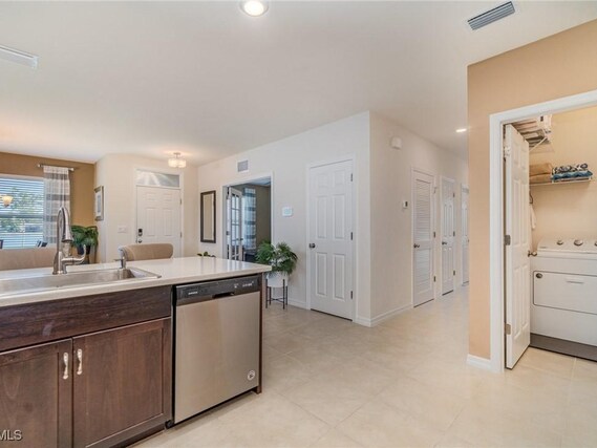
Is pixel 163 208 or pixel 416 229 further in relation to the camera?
pixel 163 208

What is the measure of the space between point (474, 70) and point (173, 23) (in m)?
2.44

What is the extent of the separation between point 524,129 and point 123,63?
358 cm

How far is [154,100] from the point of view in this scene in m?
3.15

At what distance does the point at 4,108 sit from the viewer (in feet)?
10.7

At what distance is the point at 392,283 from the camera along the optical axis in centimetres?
390

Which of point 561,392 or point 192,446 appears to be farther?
point 561,392

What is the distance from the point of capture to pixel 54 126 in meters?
3.88

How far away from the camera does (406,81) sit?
2.83 m

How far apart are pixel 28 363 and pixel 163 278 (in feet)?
2.14

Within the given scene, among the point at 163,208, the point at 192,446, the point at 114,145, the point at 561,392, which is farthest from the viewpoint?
the point at 163,208

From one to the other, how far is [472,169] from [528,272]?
1286mm

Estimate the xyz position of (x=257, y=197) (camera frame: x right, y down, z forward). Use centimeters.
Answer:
(-103, -65, 721)

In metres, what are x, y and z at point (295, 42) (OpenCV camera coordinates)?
(-0.03, -1.36, 2.19)

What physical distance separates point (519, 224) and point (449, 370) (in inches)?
56.0

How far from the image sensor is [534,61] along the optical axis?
7.53ft

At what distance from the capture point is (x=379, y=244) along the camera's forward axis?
3.68m

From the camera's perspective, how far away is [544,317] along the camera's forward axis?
123 inches

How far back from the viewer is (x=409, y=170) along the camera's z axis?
4.29m

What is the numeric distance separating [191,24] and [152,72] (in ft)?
2.79

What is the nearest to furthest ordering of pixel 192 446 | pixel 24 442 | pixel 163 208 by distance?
pixel 24 442, pixel 192 446, pixel 163 208

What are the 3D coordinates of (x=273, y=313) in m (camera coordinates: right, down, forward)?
(-0.36, 1.24, 4.07)

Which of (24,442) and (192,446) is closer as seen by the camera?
(24,442)
